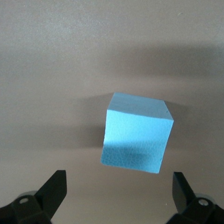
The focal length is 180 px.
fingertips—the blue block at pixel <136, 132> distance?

Approximately 5.1 centimetres

